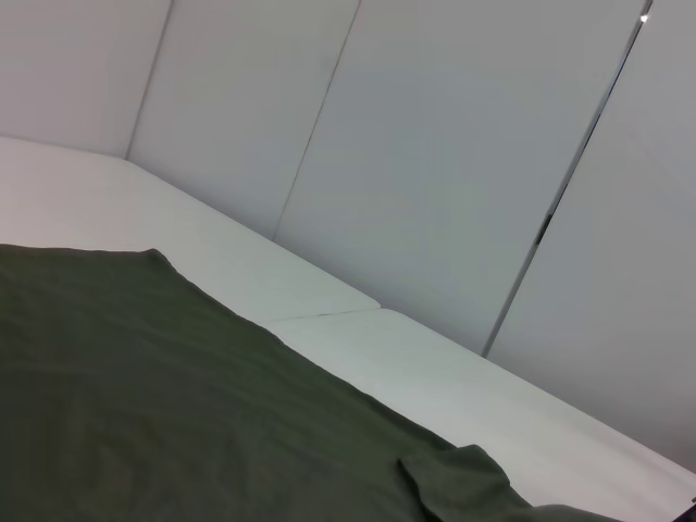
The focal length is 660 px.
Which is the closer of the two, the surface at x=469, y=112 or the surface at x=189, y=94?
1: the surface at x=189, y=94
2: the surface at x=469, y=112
2: the surface at x=469, y=112
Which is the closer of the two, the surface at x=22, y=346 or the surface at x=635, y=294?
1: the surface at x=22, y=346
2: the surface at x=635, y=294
1: the surface at x=22, y=346
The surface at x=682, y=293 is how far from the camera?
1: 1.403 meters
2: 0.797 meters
2: 0.797 meters
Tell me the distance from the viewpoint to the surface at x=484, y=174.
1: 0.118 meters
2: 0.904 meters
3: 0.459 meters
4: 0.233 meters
2: 0.904 meters
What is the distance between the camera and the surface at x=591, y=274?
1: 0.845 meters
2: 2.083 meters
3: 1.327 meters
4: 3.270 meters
1: 0.845 meters
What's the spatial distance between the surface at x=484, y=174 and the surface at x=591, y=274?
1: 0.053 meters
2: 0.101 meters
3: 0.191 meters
3: 0.191 meters
